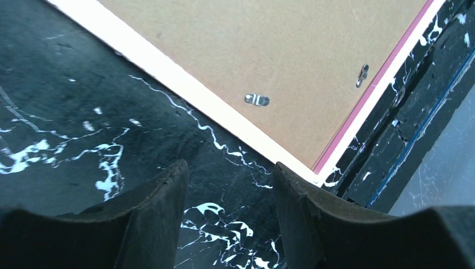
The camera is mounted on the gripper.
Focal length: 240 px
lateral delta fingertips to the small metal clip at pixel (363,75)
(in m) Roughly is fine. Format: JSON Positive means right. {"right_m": 0.13}
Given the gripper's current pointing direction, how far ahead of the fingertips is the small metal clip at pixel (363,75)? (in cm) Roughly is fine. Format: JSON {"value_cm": 12}
